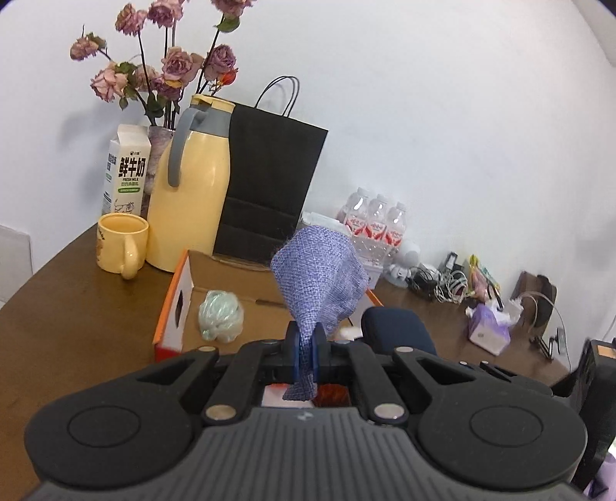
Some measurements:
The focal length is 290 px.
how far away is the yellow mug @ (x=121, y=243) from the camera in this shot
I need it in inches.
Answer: 15.4in.
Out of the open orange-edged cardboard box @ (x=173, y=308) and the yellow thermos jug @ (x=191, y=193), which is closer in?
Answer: The open orange-edged cardboard box.
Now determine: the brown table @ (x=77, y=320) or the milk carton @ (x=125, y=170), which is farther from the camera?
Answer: The milk carton.
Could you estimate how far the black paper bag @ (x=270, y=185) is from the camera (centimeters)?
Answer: 60.5cm.
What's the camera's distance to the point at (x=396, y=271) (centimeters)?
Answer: 83.6cm.
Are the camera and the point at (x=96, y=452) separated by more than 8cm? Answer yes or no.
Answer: No.
